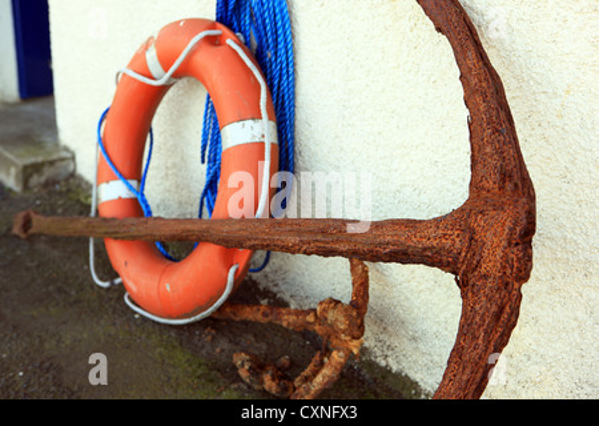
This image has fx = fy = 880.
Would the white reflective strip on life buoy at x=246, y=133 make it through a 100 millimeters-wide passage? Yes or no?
yes

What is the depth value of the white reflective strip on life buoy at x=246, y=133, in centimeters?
203.3 centimeters

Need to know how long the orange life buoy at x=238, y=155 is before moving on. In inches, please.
28.7 inches

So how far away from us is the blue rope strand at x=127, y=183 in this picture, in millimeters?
2317 millimeters

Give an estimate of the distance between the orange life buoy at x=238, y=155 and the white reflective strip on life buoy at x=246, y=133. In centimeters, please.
5.2 centimeters

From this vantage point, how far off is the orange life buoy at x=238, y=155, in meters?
2.035 meters

